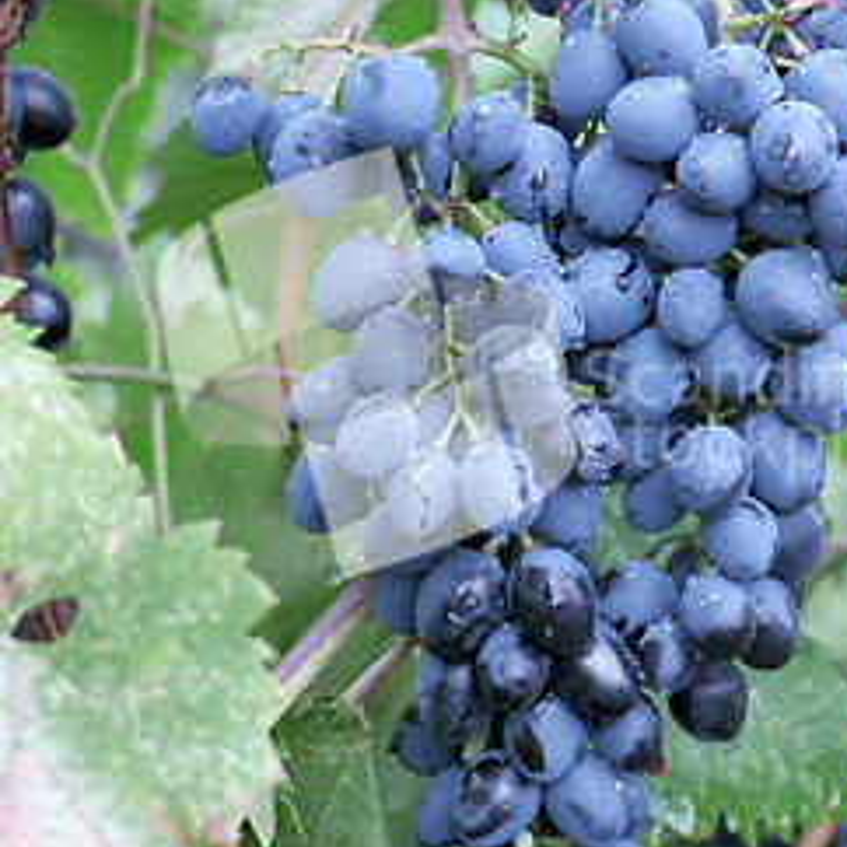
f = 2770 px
<question>What's the grasp width for the grape seen at (316, 162)?</question>
<answer>1.6 cm</answer>
<question>Depth of the grape seen at (316, 162) from the viewer?</question>
<answer>41.7 cm</answer>
